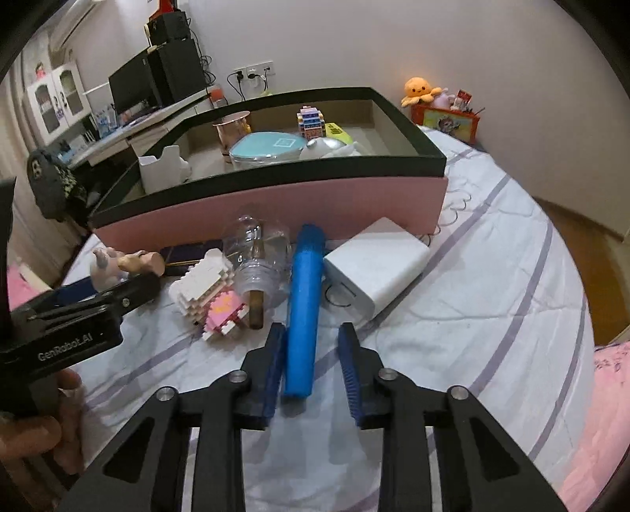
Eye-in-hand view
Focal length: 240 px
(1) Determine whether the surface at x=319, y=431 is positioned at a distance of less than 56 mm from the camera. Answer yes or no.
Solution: No.
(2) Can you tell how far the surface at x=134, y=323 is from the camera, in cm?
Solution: 13.9 cm.
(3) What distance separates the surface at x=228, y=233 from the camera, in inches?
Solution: 5.6 in.
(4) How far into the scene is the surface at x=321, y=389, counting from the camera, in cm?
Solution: 10.5 cm.
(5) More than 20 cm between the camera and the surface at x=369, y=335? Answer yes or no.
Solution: No.
